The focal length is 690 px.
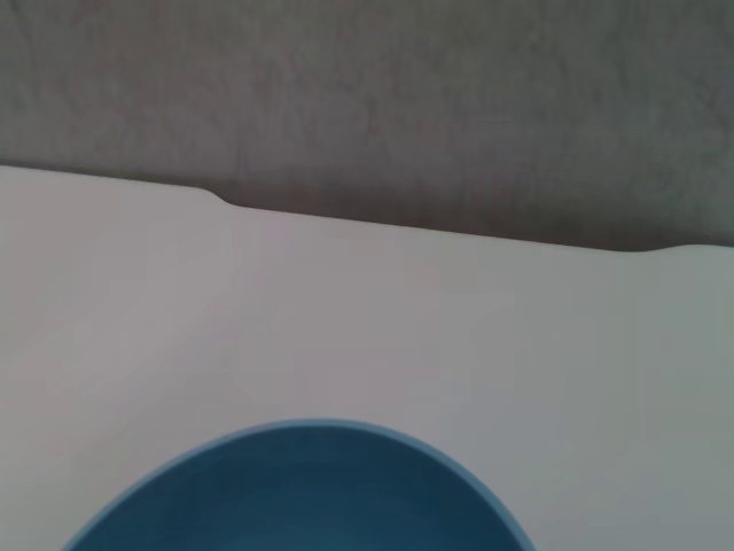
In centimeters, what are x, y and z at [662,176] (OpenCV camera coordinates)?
(19.1, -6.7, 46.5)

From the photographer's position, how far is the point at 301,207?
59.8 cm

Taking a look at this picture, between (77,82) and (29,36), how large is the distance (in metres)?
0.06

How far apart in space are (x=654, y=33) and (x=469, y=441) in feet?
0.89

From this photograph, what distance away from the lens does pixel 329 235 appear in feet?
1.74

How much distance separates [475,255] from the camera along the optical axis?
49.0 centimetres

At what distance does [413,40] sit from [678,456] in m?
0.31

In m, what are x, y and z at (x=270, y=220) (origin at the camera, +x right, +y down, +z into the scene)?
(-0.084, -0.045, 0.556)

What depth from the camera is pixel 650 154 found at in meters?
0.46

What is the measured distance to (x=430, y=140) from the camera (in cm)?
51.6

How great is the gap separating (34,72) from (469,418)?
0.52 m

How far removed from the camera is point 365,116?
1.731 feet

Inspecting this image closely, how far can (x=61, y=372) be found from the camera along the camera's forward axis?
41.0 centimetres

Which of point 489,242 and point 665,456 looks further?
point 489,242

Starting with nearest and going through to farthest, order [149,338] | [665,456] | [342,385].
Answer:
[665,456], [342,385], [149,338]

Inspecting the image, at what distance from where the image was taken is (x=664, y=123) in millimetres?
447

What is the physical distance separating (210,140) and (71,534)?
1.207ft

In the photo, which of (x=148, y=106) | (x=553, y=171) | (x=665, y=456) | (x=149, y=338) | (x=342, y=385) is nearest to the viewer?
(x=665, y=456)

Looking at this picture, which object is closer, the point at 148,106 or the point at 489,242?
the point at 489,242

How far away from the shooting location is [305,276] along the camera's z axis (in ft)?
1.59

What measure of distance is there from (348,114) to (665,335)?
0.28 metres

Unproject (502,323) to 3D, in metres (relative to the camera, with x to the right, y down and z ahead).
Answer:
(0.079, 0.028, 0.426)

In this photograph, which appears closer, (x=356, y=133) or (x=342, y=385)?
(x=342, y=385)
